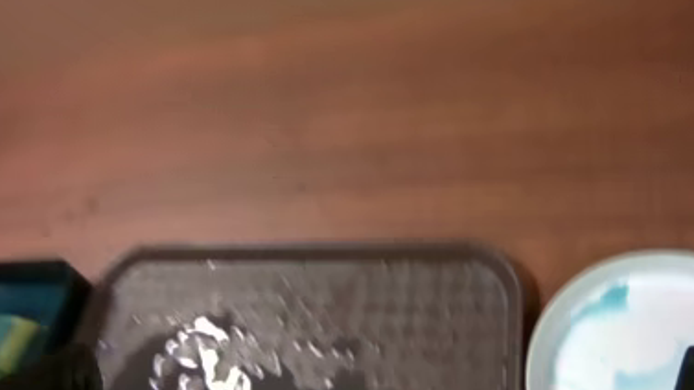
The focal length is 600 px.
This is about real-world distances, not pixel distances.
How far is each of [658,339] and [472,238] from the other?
0.157 meters

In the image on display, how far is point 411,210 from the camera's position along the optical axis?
20.85 inches

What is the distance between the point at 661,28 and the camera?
529mm

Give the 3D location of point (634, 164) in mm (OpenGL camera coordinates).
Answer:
(237, 25, -474)

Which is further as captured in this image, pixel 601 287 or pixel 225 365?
pixel 225 365

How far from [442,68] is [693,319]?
0.324m

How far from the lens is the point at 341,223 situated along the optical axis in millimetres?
549

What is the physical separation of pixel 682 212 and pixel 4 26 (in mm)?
799

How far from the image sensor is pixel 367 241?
20.23 inches

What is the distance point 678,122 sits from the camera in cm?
47.7

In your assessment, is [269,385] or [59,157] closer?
[269,385]

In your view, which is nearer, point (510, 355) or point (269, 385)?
point (510, 355)

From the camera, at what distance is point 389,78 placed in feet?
2.028

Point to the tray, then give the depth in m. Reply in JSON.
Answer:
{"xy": [312, 308], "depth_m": 0.513}

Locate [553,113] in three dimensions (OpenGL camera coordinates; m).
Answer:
(0.188, 0.074, -0.527)

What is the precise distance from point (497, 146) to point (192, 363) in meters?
0.326

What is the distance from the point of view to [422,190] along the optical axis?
537 millimetres

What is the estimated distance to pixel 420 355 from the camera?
460 mm

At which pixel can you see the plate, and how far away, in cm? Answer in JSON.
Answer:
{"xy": [663, 359], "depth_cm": 39.5}
